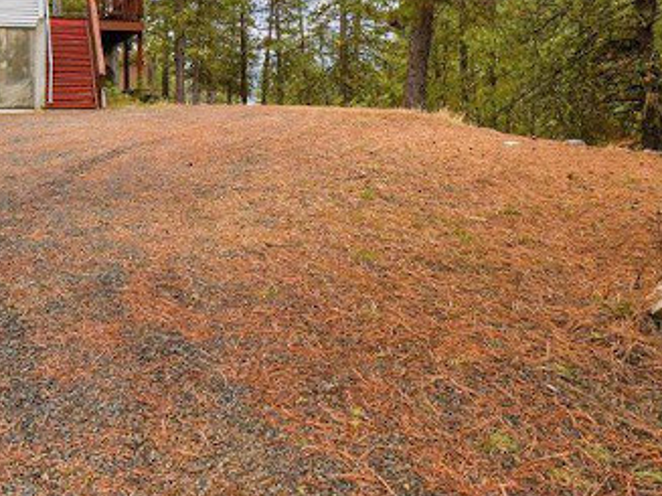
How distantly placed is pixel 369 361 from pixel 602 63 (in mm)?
10193

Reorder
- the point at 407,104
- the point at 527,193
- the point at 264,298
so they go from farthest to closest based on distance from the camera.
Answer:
the point at 407,104
the point at 527,193
the point at 264,298

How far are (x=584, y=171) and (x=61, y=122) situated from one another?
664cm

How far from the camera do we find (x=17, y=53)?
13756 millimetres

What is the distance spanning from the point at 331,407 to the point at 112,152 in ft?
15.2

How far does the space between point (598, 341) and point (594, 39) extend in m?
9.56

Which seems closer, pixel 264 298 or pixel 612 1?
pixel 264 298

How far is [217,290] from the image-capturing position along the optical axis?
11.6ft

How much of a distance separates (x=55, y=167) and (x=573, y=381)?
461 cm

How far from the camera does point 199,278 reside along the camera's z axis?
3.67 metres

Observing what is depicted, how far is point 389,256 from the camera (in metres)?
4.10

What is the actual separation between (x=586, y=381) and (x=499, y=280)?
94cm

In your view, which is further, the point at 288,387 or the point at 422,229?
the point at 422,229

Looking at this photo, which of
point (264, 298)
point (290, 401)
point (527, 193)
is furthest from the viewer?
point (527, 193)

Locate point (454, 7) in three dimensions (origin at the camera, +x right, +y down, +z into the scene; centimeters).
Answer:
(251, -507, 1463)

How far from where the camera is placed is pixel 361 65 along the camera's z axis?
93.8 feet

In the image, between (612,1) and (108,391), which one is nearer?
(108,391)

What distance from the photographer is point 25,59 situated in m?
13.8

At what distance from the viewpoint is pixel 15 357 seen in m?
2.80

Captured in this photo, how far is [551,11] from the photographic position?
11836 millimetres

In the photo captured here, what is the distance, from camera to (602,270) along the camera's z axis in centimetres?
408

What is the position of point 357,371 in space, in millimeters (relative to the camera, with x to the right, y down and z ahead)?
(70, 448, 2949)

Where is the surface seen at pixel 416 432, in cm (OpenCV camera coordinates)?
(25, 58, 263)
